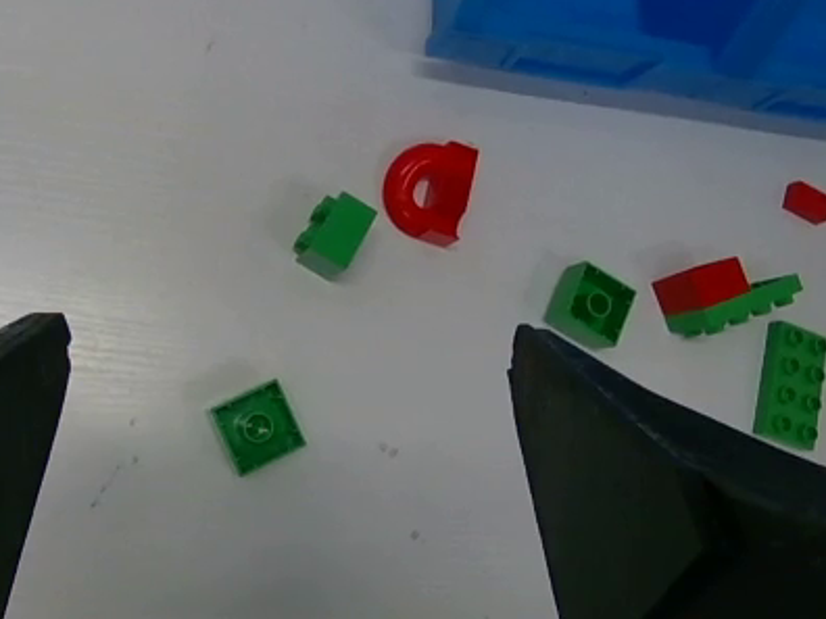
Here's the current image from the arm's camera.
Q: Should the camera swing right or left to carry the green square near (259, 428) away from the centre of the view?
A: Right
Q: Moving your eyes upward from the bottom of the picture, which do you hit first: the green square or the small green brick near (332, 238)?
A: The green square
Q: If the items were numbered upward starting from the bottom of the picture, which of the small green brick near (332, 238) or the green square gets the smaller number?
A: The green square
